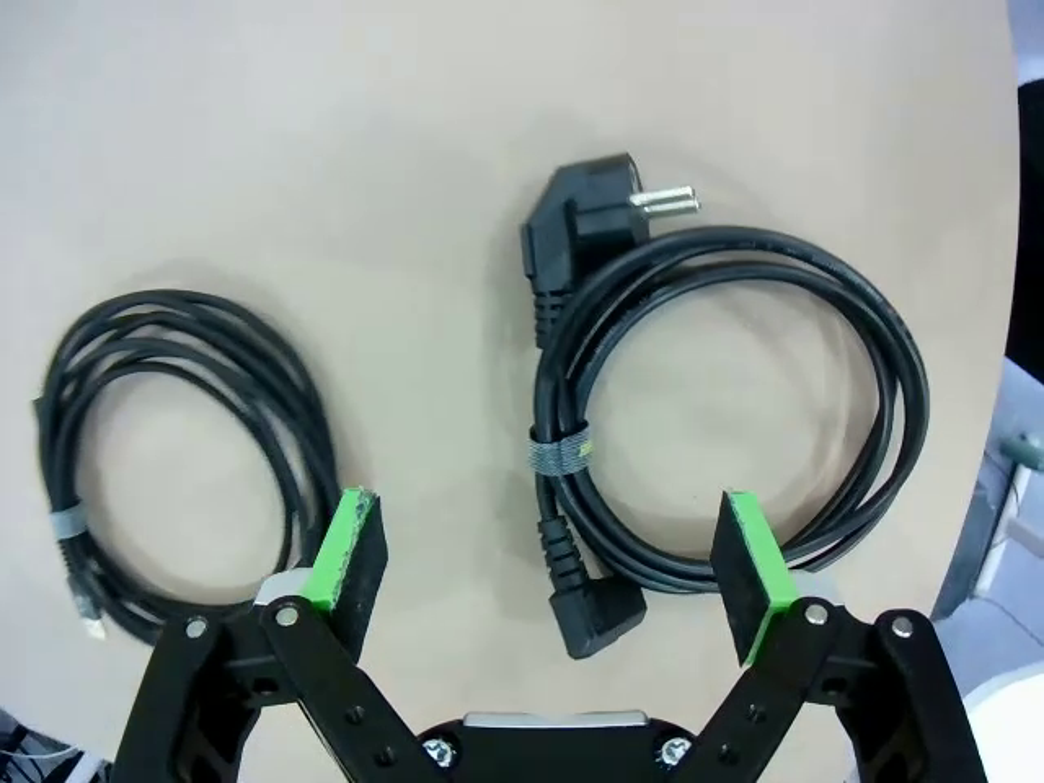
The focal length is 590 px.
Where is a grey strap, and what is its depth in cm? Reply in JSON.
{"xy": [563, 457], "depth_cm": 19.2}
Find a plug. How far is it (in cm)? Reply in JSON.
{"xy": [592, 212], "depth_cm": 16.6}
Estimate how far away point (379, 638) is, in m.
0.237
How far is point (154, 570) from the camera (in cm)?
22.7
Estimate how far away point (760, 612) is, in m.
0.105
